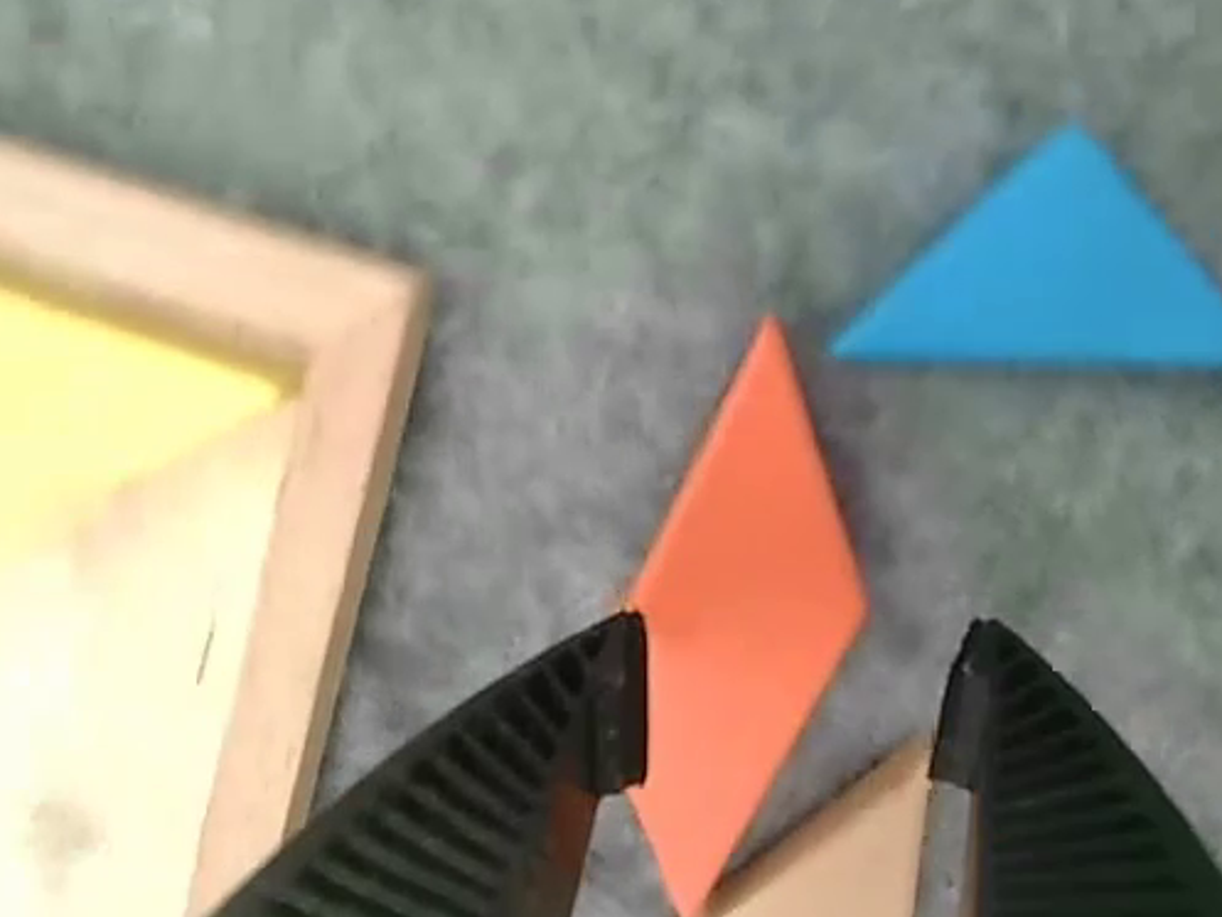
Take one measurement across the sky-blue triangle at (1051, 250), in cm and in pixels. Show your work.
Actual span: about 2.5 cm
Endpoints: (1049, 368), (1055, 132)
Span in pixels = sqrt((1055 - 1049)^2 + (368 - 132)^2) = 236 px
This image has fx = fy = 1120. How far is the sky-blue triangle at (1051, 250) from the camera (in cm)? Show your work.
Distance from the camera = focal length * actual span / span in pixels = 1120 * 2.5 / 236 = 11.9 cm
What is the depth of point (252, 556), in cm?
13.6
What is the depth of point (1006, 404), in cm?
13.2
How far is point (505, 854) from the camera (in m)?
0.091
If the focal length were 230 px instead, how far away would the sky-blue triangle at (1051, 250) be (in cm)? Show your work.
Distance from the camera = focal length * actual span / span in pixels = 230 * 2.5 / 236 = 2.4 cm
